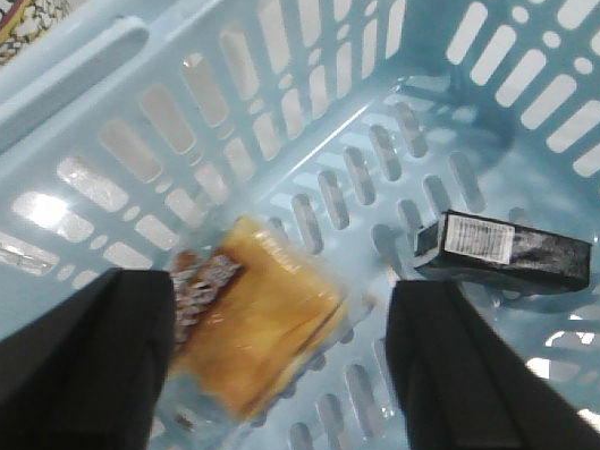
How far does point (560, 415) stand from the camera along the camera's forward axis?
78 mm

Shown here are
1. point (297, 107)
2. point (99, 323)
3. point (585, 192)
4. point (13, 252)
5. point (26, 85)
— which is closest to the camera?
point (99, 323)

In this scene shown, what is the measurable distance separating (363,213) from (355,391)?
100mm

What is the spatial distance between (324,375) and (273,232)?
3.33 inches

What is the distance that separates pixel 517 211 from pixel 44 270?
0.834 feet

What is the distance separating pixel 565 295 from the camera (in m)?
0.307

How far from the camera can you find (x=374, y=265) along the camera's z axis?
32.7 cm

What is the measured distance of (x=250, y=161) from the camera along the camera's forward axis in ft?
0.992

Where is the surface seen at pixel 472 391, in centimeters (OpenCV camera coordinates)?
(2.5, 2.4, 8.3)

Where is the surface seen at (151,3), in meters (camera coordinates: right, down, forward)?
(-0.049, -0.072, 0.177)

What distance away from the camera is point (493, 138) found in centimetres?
34.1

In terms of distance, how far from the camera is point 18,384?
7.4 cm

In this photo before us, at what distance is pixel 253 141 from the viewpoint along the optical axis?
28.7 cm

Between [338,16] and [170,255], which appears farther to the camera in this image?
[170,255]

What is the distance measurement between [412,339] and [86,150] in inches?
5.69

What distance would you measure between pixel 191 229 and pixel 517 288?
0.179 meters

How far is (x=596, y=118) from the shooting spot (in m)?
0.276

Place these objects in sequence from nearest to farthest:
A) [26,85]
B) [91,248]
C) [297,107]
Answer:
[26,85]
[91,248]
[297,107]

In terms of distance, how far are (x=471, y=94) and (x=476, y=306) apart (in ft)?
0.414

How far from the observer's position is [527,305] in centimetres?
31.4

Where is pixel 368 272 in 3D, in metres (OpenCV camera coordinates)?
(0.039, 0.027, 0.326)

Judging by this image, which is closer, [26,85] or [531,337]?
[26,85]

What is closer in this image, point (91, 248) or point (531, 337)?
point (91, 248)
